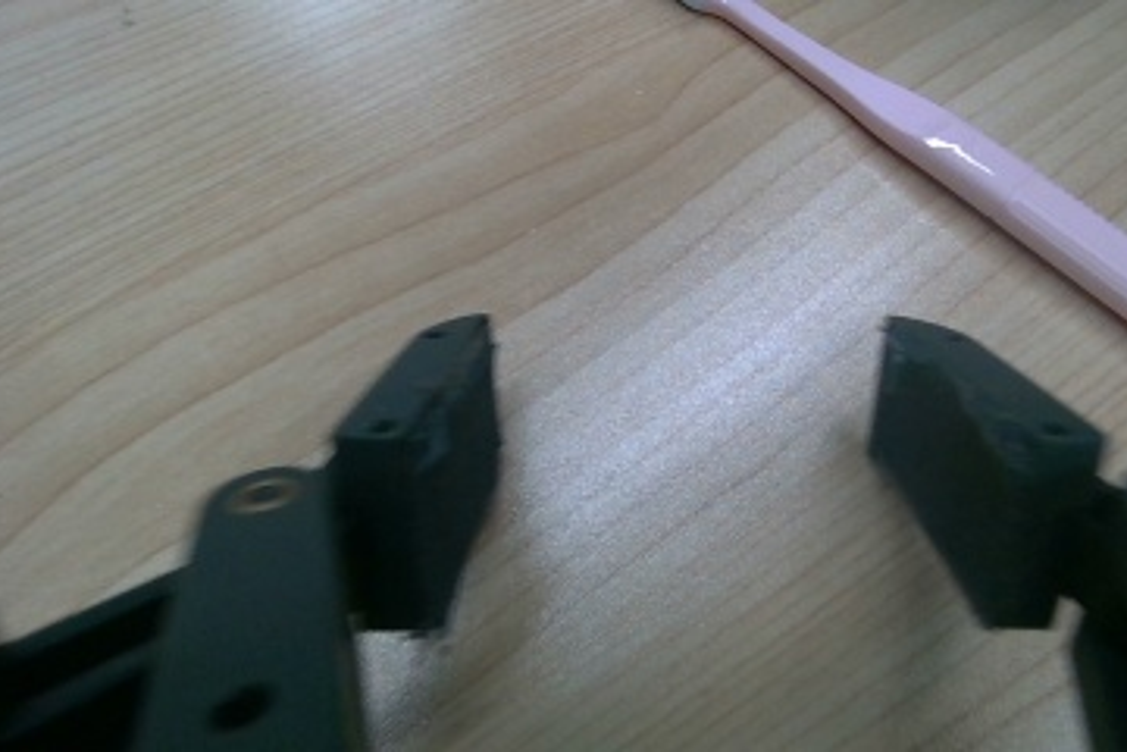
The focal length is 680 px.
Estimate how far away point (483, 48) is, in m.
0.143
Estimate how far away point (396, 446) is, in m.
0.067
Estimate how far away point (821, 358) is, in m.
0.115
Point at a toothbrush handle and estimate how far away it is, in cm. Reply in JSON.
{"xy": [1050, 211], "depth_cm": 12.3}
